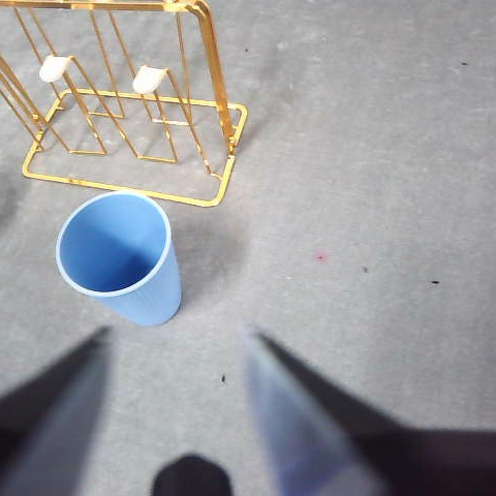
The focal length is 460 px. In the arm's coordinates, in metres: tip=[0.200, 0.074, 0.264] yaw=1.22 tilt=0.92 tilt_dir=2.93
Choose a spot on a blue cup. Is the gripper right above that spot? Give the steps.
Blue cup: pixel (114, 247)
Where the gripper would land: (245, 466)
Error right in the picture ≈ -0.096 m
Error up in the picture ≈ 0.162 m
Picture right, in the arm's axes = (cos(yaw), sin(yaw)) = (cos(1.22), sin(1.22)) = (0.344, 0.939)
Picture up, in the arm's axes = (-sin(yaw), cos(yaw)) = (-0.939, 0.344)
Move = error right × picture right + error up × picture up = -0.096 × (0.344, 0.939) + 0.162 × (-0.939, 0.344) = (-0.185, -0.034) m
Target = tip + move = (0.200, 0.074) + (-0.185, -0.034) = (0.015, 0.040) m
Distance to move = √((-0.185)² + (-0.034)²) = 0.188 m
Lined up (within 0.02 m)? 0.188 ≥ 0.02, so no
